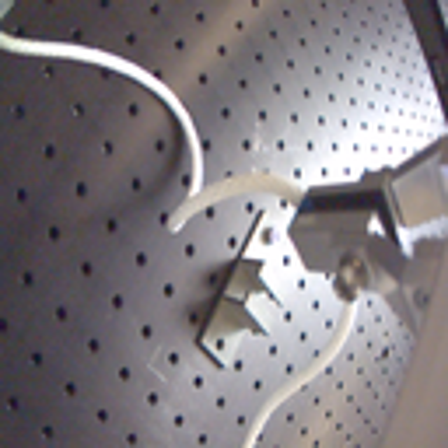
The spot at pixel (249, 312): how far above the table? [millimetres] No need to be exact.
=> 28 mm
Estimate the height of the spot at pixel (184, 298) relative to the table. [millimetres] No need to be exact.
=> 0 mm
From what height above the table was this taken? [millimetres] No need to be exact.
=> 211 mm
